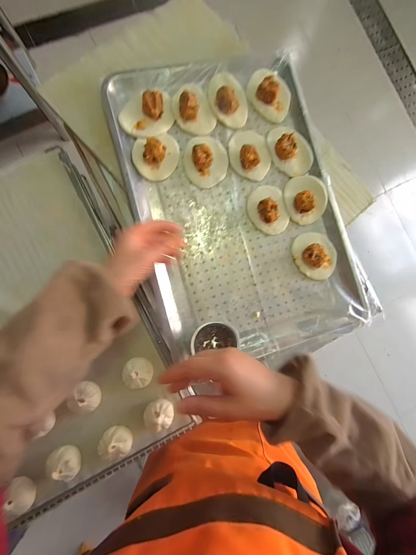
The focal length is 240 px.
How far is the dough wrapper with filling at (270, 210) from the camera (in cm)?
47.3
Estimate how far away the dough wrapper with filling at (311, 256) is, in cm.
47.7
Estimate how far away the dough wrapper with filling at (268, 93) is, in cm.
49.0
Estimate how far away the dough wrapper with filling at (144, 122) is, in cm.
45.2
